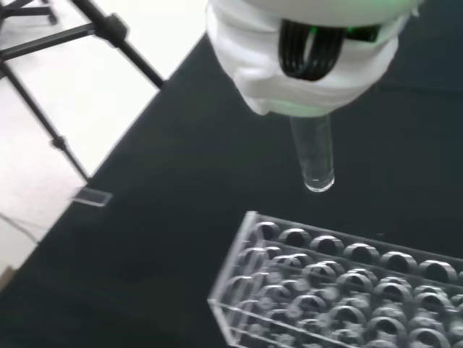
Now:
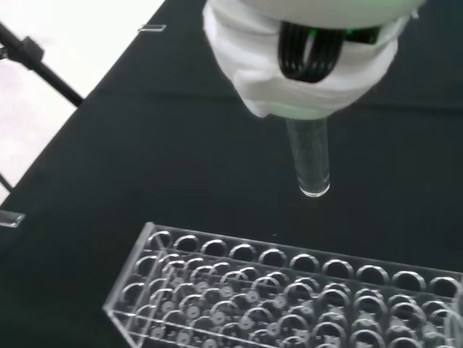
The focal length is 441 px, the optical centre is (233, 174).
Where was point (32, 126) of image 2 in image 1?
[99, 108]
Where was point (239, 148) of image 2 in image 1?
[338, 136]
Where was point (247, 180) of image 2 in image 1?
[350, 172]
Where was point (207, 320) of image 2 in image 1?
[315, 323]
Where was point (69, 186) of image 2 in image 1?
[158, 168]
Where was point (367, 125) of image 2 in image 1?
out of view
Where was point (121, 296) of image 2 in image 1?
[225, 288]
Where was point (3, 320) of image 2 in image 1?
[95, 303]
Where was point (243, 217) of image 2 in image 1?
[348, 212]
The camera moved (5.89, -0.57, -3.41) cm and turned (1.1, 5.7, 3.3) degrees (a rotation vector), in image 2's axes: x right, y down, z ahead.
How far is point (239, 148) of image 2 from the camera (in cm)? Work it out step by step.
In image 1: (338, 136)
Lens distortion: small
With the camera's turn undone = (338, 136) rotated by (-1.1, -5.7, -3.3) degrees = (290, 141)
Shift in x = 290 - 239 = 51 px
Pixels from centre = 290 - 233 = 57 px
Depth = (focal length * move right - pixels from centre * move ahead) / shift = (441 * 5.89 - 57 * (-3.41)) / 51 = (2597.49 - (-194.37)) / 51 = 2791.86 / 51 = 54.7 cm
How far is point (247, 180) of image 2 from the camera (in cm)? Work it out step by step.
In image 1: (350, 172)
Lens distortion: small
With the camera's turn undone = (350, 172) rotated by (-1.1, -5.7, -3.3) degrees = (304, 175)
Shift in x = 304 - 247 = 57 px
Pixels from centre = 304 - 233 = 71 px
Depth = (focal length * move right - pixels from centre * move ahead) / shift = (441 * 5.89 - 71 * (-3.41)) / 57 = (2597.49 - (-242.11)) / 57 = 2839.6 / 57 = 49.8 cm
